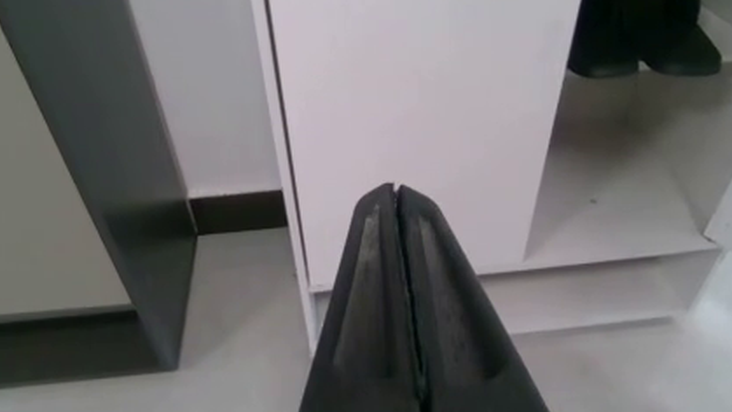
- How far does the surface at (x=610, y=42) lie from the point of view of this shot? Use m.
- 0.571 m.
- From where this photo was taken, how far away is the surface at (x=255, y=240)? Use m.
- 0.895 m.
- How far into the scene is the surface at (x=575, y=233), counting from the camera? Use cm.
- 69.0 cm.
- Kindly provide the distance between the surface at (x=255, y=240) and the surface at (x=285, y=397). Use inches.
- 11.1 in.
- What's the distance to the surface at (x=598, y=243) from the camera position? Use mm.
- 678 mm.
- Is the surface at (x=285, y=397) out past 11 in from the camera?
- Yes.
